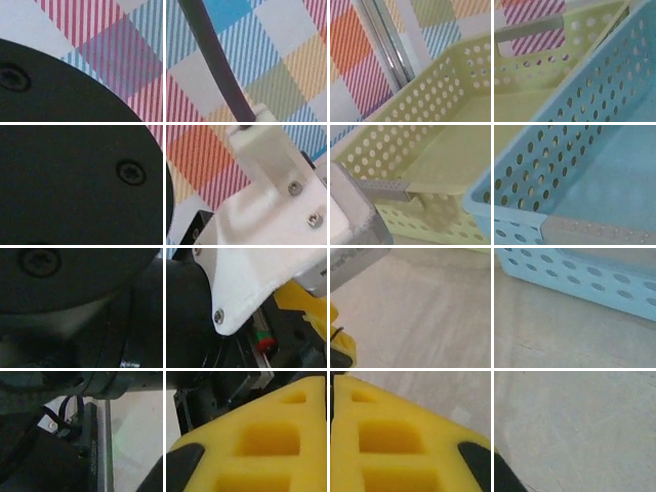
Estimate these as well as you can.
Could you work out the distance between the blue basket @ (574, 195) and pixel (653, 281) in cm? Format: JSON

{"result_cm": 14.8}

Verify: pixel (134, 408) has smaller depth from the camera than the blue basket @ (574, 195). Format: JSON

{"result": false}

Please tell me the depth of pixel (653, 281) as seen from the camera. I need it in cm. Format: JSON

{"result_cm": 21.3}

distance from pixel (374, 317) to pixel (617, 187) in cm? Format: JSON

{"result_cm": 22.6}

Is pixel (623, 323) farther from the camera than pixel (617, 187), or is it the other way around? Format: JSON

{"result": "pixel (617, 187)"}

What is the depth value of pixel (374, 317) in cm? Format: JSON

{"result_cm": 36.5}

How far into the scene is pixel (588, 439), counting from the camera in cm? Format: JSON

{"result_cm": 21.6}

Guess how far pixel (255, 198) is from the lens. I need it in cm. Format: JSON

{"result_cm": 16.6}

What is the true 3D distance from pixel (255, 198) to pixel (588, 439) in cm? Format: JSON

{"result_cm": 21.8}

